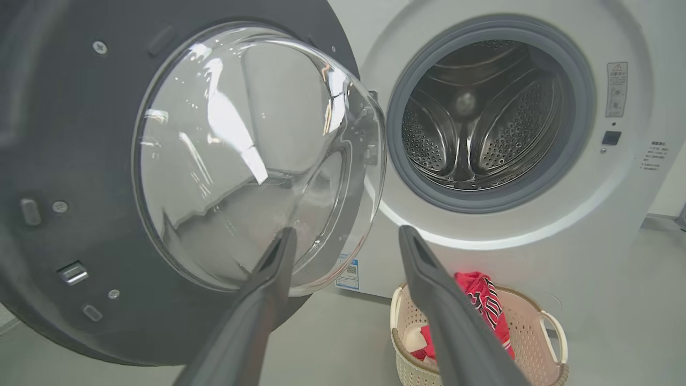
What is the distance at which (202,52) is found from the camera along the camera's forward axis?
0.19 metres

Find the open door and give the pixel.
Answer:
[81,177]

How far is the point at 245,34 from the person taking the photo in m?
0.21

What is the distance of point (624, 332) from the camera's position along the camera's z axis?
1.862 ft

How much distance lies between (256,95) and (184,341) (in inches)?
8.45

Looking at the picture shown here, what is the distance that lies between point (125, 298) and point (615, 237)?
66.5cm

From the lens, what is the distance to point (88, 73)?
0.458 ft

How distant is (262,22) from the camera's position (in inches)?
9.20

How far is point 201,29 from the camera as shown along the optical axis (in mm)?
187

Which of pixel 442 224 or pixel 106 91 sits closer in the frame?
pixel 106 91

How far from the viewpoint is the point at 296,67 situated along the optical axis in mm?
230

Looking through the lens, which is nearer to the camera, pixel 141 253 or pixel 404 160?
pixel 141 253

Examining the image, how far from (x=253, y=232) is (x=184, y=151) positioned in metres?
0.08

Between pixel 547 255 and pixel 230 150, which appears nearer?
pixel 230 150

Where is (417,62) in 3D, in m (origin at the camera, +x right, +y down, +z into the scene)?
(0.117, -0.204, 0.417)

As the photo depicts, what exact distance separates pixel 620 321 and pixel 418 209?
588mm

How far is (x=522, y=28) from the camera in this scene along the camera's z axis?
0.35 m

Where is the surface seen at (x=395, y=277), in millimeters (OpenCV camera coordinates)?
(121, 211, 622)
